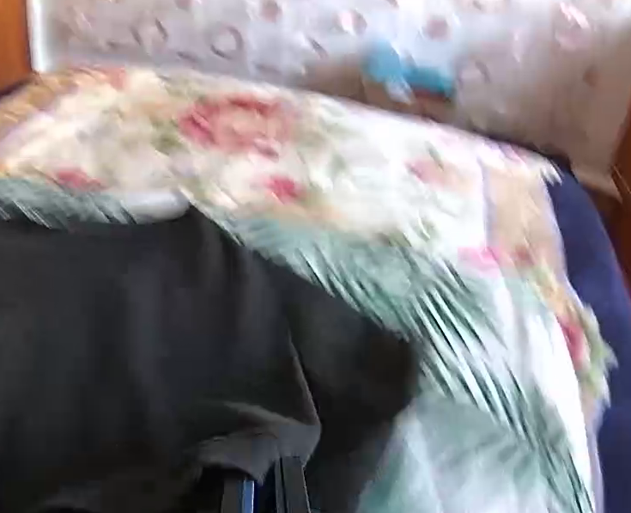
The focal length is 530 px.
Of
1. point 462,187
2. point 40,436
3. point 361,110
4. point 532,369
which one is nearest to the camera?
point 40,436

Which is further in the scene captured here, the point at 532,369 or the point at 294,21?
the point at 294,21

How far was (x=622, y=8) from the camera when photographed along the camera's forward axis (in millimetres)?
1600

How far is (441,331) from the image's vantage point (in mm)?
283

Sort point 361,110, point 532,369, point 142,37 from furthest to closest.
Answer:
1. point 142,37
2. point 361,110
3. point 532,369

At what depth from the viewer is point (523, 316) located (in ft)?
0.983

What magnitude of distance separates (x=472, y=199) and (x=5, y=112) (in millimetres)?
1035

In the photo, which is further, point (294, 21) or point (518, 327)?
point (294, 21)

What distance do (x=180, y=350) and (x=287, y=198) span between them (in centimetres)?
78.5

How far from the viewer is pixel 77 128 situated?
1083 mm

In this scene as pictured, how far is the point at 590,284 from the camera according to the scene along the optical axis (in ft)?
3.004

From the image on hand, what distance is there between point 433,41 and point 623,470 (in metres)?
1.677

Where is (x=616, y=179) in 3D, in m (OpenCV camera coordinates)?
(1.152, -0.335, 1.848)

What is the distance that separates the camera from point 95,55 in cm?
210.5

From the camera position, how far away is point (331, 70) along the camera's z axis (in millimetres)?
2006

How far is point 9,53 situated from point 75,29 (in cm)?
30.6

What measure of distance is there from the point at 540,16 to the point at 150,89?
1.361 m

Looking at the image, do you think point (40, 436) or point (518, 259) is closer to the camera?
point (40, 436)

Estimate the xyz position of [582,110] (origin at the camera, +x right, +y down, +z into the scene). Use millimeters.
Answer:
(1010, -582, 1840)

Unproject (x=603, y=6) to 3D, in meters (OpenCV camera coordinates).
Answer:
(1.045, -0.936, 1.618)

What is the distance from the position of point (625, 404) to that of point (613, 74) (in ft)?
5.112

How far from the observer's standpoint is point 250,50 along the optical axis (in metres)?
2.009

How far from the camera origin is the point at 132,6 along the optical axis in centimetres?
197.1
